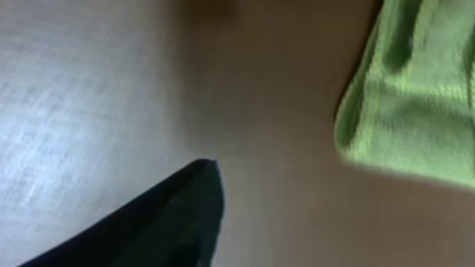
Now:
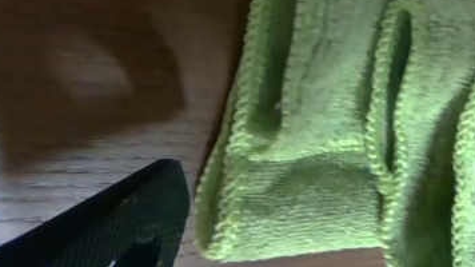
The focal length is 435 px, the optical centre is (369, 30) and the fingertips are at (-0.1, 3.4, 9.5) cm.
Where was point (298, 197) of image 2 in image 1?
[415, 122]
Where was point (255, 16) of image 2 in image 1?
out of view
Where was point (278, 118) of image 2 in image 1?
[408, 51]
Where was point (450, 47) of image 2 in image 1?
out of view
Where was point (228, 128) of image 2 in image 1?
[366, 63]
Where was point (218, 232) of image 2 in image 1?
[357, 131]
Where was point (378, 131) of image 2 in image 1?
out of view
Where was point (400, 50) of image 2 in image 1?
out of view
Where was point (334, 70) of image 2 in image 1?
[451, 23]
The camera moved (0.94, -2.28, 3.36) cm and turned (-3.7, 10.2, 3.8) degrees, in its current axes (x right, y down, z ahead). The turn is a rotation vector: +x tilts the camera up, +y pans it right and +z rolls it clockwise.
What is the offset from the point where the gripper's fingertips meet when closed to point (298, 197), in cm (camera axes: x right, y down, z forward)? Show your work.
In image 1: (415, 122)
Lens distortion: small
With the camera's turn undone = (415, 122) rotated by (3.7, -10.2, -3.8) degrees = (342, 92)
Shift in y = 92 - 197 = -105 px
Pixels from centre = 92 - 30 = 62 px
Depth = (focal length × move down - pixels from centre × move ahead) / shift = (435 × (-2.28) - 62 × 3.36) / (-105) = (-991.8 - 208.32) / (-105) = -1200.12 / (-105) = 11.4 cm
Right of the camera = (x - centre x) × depth / focal length = (298 - 369) × 11.4 / 435 = -1.9 cm
Down from the camera = (y - centre y) × depth / focal length = (197 - 30) × 11.4 / 435 = 4.4 cm
Offset = (right, down, depth) - fingertips = (-1.9, 4.4, 11.4) - (-0.1, 3.4, 9.5) = (-1.8, 1.0, 1.9) cm
Between the fingers? maybe
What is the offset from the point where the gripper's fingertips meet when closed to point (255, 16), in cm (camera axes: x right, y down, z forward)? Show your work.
In image 1: out of view, so can't triangulate
Depth ≈ 11.1 cm
Right of the camera = (x - centre x) × depth / focal length = (255 - 369) × 11.1 / 435 = -2.9 cm
Down from the camera = (y - centre y) × depth / focal length = (16 - 30) × 11.1 / 435 = -0.4 cm
Offset = (right, down, depth) - fingertips = (-2.9, -0.4, 11.1) - (-0.1, 3.4, 9.5) = (-2.8, -3.8, 1.6) cm
Between the fingers? no
